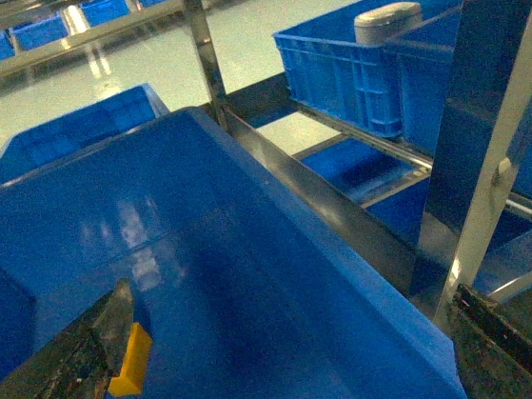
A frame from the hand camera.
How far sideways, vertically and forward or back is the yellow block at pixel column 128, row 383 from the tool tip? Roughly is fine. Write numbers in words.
left: thirteen centimetres, down: twenty-seven centimetres, forward: seventeen centimetres
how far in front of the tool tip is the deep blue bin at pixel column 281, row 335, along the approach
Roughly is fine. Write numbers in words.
twenty-one centimetres
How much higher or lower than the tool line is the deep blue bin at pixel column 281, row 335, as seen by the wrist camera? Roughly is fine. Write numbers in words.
down: twenty-five centimetres
